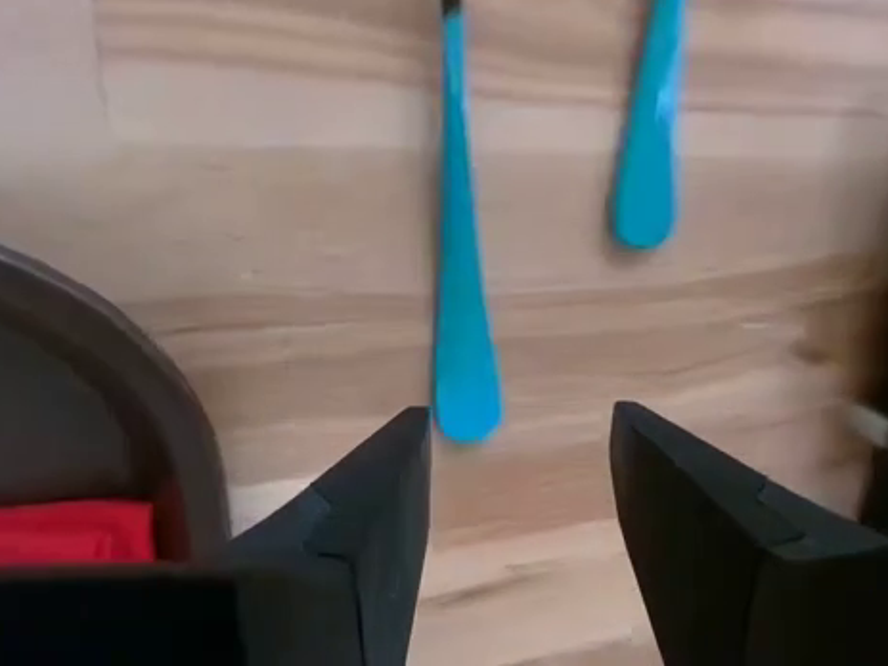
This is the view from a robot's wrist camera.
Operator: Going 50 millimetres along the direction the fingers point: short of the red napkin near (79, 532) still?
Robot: No.
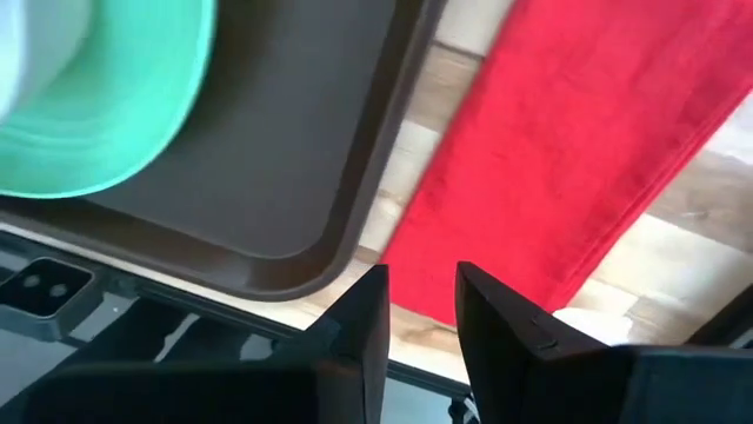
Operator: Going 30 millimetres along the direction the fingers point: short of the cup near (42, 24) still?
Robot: Yes.
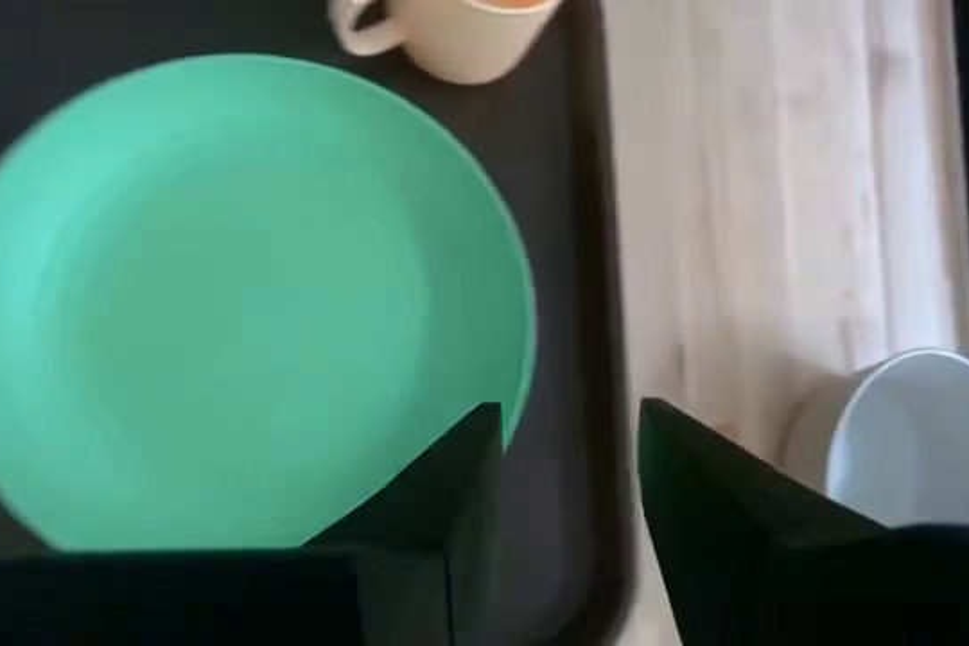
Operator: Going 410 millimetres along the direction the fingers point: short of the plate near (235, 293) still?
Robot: No.
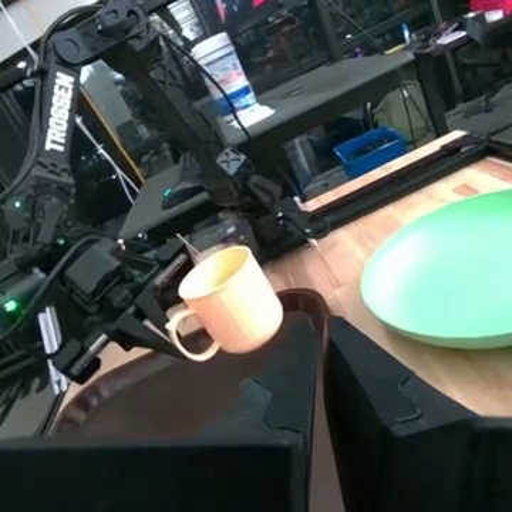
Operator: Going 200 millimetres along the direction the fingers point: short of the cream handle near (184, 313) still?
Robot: Yes.
